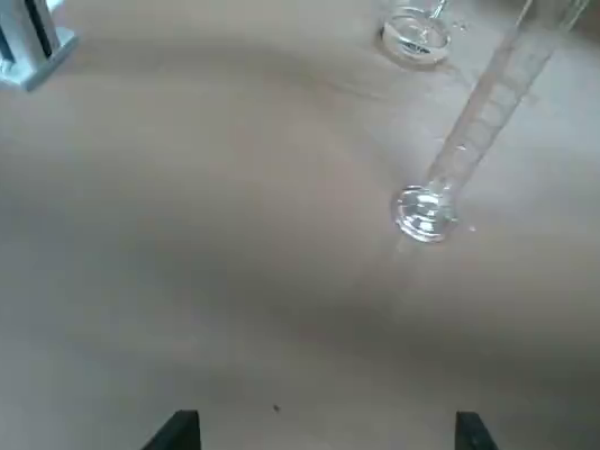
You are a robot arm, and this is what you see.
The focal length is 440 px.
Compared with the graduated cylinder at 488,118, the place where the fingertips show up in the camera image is lower.
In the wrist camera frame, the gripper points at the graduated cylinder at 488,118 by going up.
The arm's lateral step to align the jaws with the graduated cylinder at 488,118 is 0.098 meters right.
